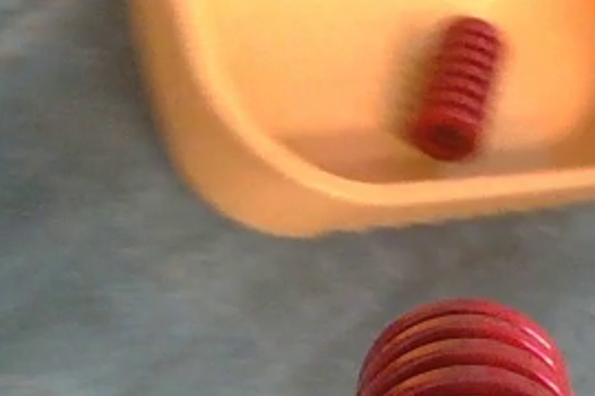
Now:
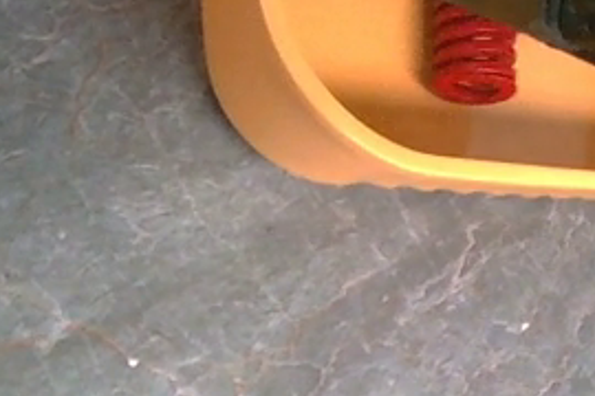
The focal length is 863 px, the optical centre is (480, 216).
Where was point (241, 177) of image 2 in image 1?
[222, 245]
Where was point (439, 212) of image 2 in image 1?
[416, 248]
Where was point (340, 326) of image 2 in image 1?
[340, 367]
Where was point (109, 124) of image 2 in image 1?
[91, 219]
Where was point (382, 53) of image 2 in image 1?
[333, 112]
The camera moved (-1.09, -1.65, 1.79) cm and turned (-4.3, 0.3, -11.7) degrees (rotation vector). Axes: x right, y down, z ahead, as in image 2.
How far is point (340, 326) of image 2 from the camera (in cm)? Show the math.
Match in image 1: (340, 367)
Lens distortion: small
With the camera's turn undone = (340, 367) rotated by (4.3, -0.3, 11.7) degrees = (316, 270)
Parallax in y = 270 - 326 = -56 px
Pixels from centre = 270 - 216 = 54 px
Depth = (focal length * move down - pixels from centre * move ahead) / parallax = (863 * (-1.65) - 54 * 1.79) / (-56) = (-1423.95 - 96.66) / (-56) = -1520.61 / (-56) = 27.2 cm
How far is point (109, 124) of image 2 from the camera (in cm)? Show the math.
Match in image 1: (91, 219)
Lens distortion: small
With the camera's turn undone = (91, 219) rotated by (4.3, -0.3, 11.7) degrees = (97, 74)
Parallax in y = 74 - 124 = -50 px
Pixels from centre = 74 - 216 = -142 px
Depth = (focal length * move down - pixels from centre * move ahead) / parallax = (863 * (-1.65) - (-142) * 1.79) / (-50) = (-1423.95 - (-254.18)) / (-50) = -1169.77 / (-50) = 23.4 cm
